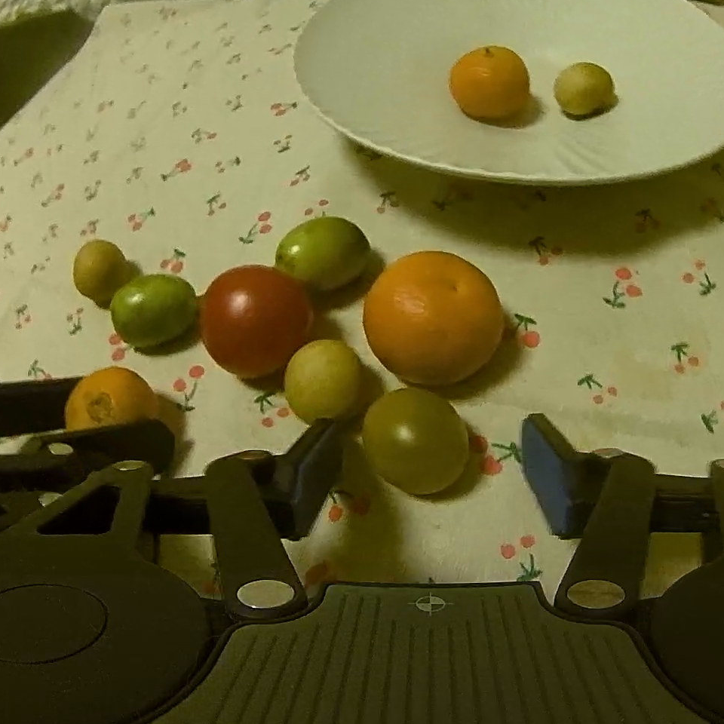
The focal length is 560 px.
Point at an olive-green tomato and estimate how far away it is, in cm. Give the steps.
Position in the image: (415, 439)
Edges: (365, 414), (465, 468)
Apparent span = sqrt((465 - 365)^2 + (468 - 414)^2) = 114 px
Physical span ≈ 3.1 cm
Depth = focal length * physical span / apparent span = 560 * 3.1 / 114 = 15.2 cm
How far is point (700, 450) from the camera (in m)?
0.152
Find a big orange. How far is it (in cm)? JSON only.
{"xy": [434, 317], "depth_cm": 15.9}
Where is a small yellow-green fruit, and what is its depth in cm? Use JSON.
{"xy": [584, 88], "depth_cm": 24.0}
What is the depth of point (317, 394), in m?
0.160
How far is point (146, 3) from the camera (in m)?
0.406
